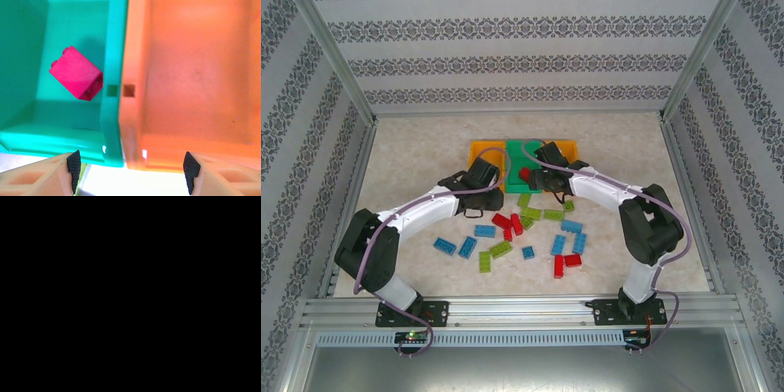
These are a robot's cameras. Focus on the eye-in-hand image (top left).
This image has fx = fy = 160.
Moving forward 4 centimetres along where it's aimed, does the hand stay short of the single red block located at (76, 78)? Yes
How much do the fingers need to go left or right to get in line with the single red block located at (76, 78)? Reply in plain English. In the left-right direction, the single red block located at (76, 78) is displaced from the claw by 47 millimetres to the left.
